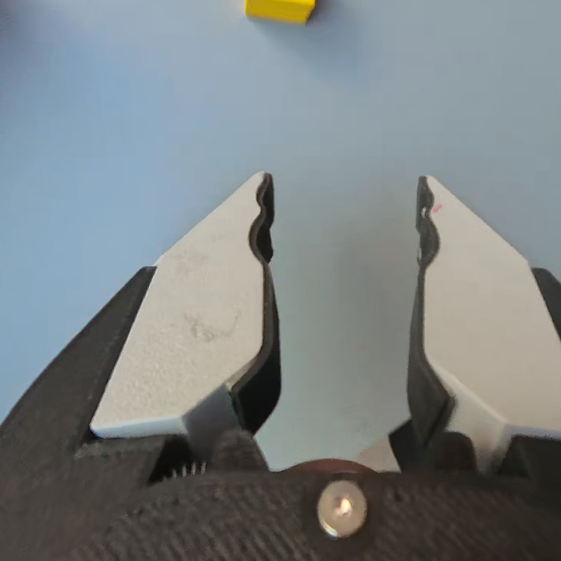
ok so point x=92, y=297 and point x=249, y=218, which one is further away from the camera in this shot point x=92, y=297
I'd like the distance from the camera to point x=338, y=143. around 7.1 inches
Depth of point x=348, y=38 from the viewer? around 6.6 inches
Give the 3D distance separating point x=369, y=452 and point x=348, y=38. around 8.3 inches
